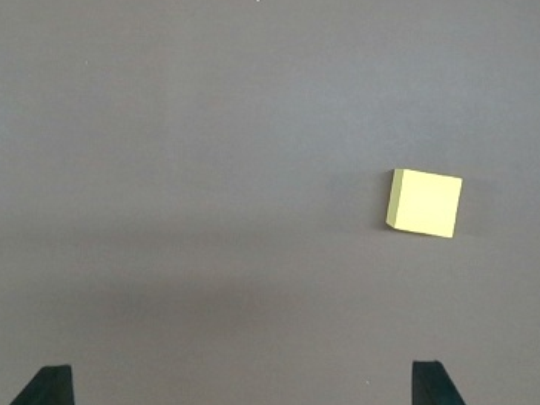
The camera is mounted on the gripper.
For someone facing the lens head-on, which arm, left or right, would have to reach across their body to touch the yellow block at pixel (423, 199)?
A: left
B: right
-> B
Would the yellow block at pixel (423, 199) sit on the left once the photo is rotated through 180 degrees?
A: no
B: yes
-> B
